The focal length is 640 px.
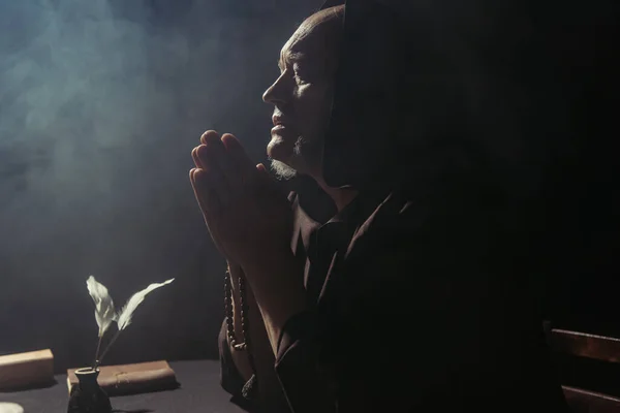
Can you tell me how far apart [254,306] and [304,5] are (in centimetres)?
106

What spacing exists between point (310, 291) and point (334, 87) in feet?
0.90

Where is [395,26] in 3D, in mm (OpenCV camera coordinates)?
(111, -234, 832)

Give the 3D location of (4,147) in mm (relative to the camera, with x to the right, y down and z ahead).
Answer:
(-850, -165, 1785)

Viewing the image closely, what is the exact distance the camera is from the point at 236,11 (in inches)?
73.5

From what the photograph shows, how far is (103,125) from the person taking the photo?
186 cm

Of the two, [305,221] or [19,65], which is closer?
[305,221]

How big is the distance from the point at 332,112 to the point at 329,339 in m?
0.28

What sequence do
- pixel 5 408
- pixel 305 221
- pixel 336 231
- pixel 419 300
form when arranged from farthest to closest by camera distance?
1. pixel 5 408
2. pixel 305 221
3. pixel 336 231
4. pixel 419 300

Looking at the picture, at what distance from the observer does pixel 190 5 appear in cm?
188

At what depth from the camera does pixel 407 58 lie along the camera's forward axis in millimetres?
822

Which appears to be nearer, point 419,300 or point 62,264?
point 419,300

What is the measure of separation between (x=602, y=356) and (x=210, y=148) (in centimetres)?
62

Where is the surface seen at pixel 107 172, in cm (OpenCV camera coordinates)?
(-59, -10, 187)

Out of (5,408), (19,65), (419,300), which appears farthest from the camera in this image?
(19,65)

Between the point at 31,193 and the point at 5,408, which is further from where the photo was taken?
the point at 31,193

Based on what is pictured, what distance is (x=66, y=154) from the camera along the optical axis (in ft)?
6.02

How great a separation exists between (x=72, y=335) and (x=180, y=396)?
0.64m

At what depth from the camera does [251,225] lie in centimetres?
88

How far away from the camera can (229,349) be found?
3.64 feet

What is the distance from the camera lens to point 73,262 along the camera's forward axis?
183 centimetres

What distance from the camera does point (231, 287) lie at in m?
1.06

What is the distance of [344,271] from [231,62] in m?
1.25
